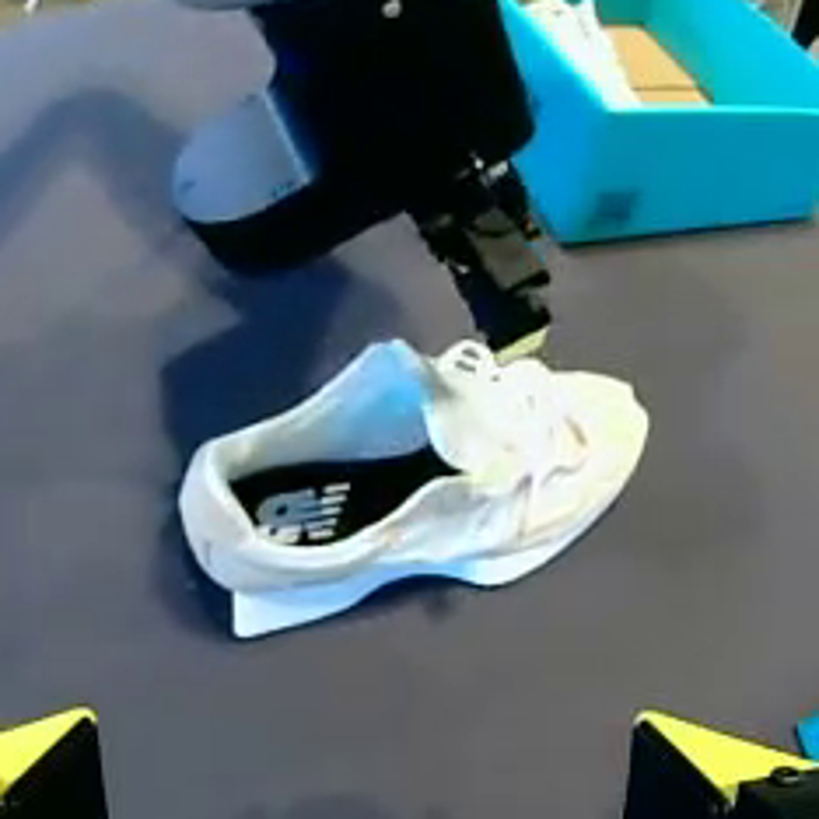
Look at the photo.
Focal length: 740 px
To start with the rightmost of the two items in the image, which should the arm pick up, the insole at (309, 505) or the blue shoebox at (736, 159)?
The blue shoebox.
Looking through the camera, which side of the blue shoebox at (736, 159) does the shoe at (467, 470) sit on, left or right?
Left.
To make the shoe at (467, 470)'s bounding box enclose the insole at (309, 505) as well, do you extend it on the left or right side?
Left.
